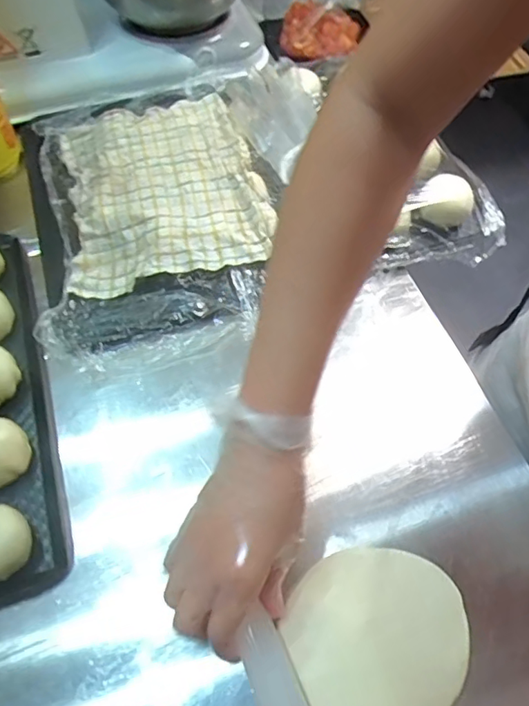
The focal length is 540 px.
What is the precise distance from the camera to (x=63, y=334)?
471mm

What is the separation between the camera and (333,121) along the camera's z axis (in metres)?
0.302

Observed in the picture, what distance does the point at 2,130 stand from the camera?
592mm

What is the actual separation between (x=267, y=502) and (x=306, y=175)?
0.188 metres

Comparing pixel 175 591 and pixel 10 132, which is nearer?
pixel 175 591

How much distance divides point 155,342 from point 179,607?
22.3 centimetres

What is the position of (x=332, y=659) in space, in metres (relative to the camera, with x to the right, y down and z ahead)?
(0.043, 0.194, 0.341)

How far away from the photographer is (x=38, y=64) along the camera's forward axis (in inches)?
25.51

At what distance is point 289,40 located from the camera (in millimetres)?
1526

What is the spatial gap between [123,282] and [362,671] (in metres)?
0.372

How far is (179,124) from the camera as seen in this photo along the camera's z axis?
1.964 feet

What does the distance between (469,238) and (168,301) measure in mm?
303

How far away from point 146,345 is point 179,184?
0.614 feet

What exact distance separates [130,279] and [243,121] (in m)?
0.221

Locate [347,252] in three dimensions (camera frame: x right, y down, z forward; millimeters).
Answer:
(48, -58, 312)

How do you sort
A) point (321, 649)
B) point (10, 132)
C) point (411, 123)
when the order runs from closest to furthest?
point (411, 123) → point (321, 649) → point (10, 132)

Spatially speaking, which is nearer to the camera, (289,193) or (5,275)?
(289,193)

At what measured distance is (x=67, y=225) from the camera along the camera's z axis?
1.852 ft

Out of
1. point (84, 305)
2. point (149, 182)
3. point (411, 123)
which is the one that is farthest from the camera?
point (149, 182)

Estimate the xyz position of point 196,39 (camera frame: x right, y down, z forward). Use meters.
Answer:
(-0.085, -0.393, 0.677)

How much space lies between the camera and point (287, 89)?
0.617 meters

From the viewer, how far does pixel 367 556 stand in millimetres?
376

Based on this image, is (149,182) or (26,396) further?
(149,182)
